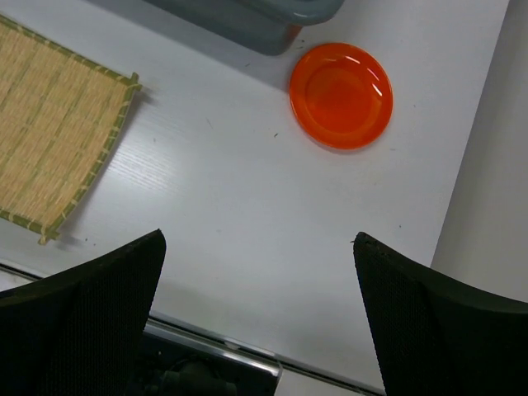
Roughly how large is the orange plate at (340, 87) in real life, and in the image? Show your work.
Real size ≈ 15.0 cm
Edges: (341, 44), (341, 148)
Size in the image = 148 - 44 = 104 px
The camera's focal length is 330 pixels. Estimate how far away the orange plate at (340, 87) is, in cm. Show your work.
Distance = focal length * real size / size in the image = 330 * 15.0 / 104 = 47.6 cm
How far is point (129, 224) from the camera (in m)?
0.39
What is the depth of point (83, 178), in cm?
38.4
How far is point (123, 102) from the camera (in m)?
0.39
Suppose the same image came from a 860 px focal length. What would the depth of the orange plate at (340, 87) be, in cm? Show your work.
Distance = focal length * real size / size in the image = 860 * 15.0 / 104 = 124.0 cm
